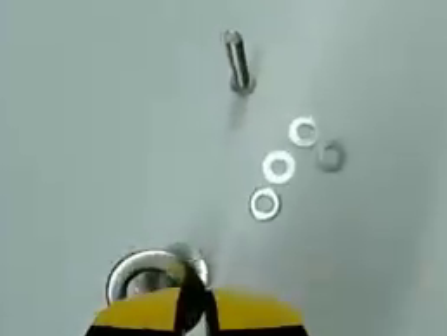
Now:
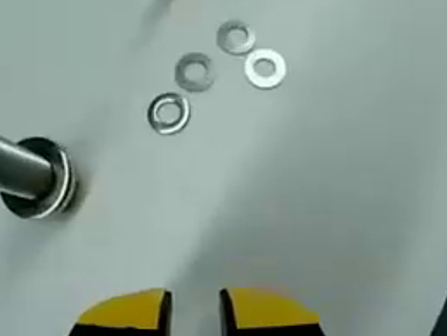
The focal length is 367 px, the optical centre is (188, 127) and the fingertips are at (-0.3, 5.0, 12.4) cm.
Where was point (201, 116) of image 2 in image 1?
[290, 201]
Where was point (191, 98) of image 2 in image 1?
[278, 188]
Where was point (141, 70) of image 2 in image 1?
[235, 172]
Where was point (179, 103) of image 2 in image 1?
[270, 194]
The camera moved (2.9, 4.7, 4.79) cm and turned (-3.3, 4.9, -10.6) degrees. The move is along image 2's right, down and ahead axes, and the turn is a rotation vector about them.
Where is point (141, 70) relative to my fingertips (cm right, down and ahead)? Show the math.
In image 1: (235, 172)
Lens distortion: small
Corrected for the turn = (235, 172) rotated by (3.3, -4.9, 10.6) degrees = (196, 155)
Disparity in y = 155 - 70 = 85 px
Pixels from centre = 155 - 127 = 28 px
Depth = (focal length * move down - pixels from centre * move ahead) / disparity = (367 * 4.7 - 28 * 4.79) / 85 = (1724.9 - 134.12) / 85 = 1590.78 / 85 = 18.7 cm
Right of the camera = (x - centre x) * depth / focal length = (141 - 188) * 18.7 / 367 = -2.4 cm
Down from the camera = (y - centre y) * depth / focal length = (70 - 127) * 18.7 / 367 = -2.9 cm
From the fingertips = (right, down, depth) - fingertips = (-2.4, -2.9, 18.7) - (-0.3, 5.0, 12.4) = (-2.1, -7.9, 6.3) cm
Between the fingers? no
